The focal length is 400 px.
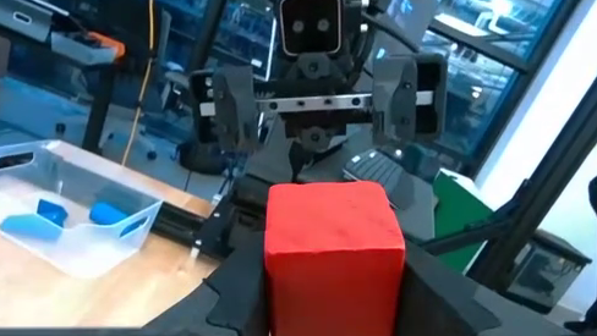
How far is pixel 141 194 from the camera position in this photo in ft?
2.028

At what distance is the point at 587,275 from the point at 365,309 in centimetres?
361.0

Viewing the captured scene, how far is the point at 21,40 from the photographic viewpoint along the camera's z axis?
169.9 cm

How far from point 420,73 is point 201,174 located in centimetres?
281.9

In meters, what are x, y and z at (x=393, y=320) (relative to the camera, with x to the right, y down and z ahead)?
(0.022, 0.035, 0.089)

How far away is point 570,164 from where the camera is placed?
534 millimetres

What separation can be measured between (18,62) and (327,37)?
391.2 centimetres

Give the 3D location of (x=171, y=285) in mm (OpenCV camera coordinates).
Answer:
(-167, 155, 509)

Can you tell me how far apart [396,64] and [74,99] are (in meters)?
3.711

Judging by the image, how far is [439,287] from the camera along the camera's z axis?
7.3 centimetres

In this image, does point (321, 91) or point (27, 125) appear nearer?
point (321, 91)

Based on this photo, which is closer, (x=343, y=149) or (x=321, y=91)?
(x=321, y=91)

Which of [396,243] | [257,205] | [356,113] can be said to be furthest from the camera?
[257,205]

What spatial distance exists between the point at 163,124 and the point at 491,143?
2728 millimetres

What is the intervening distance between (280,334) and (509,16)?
365.4 centimetres

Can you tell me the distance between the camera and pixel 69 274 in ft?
1.482

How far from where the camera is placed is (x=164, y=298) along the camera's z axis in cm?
48.0

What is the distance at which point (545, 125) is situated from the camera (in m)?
2.878

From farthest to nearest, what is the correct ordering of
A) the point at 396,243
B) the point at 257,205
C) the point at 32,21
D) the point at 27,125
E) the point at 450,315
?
the point at 27,125
the point at 32,21
the point at 257,205
the point at 396,243
the point at 450,315

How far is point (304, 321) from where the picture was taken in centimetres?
8.8

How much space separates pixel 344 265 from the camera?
0.274 ft

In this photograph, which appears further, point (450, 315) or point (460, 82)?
point (460, 82)

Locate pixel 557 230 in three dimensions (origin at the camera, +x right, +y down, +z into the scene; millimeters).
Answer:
(1891, 458, 2883)
